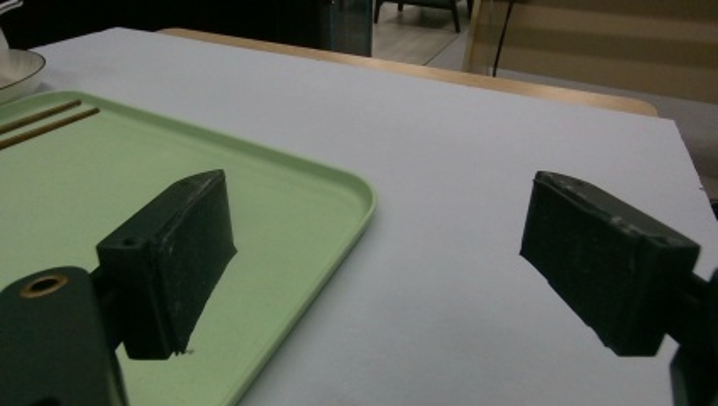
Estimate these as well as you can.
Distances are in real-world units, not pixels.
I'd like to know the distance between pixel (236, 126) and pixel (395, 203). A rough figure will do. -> Somewhere around 19cm.
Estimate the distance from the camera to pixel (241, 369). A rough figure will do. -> About 16cm from the camera.
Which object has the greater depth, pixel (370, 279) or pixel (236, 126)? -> I'd go with pixel (236, 126).
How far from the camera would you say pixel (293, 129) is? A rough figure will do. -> That's 35cm.
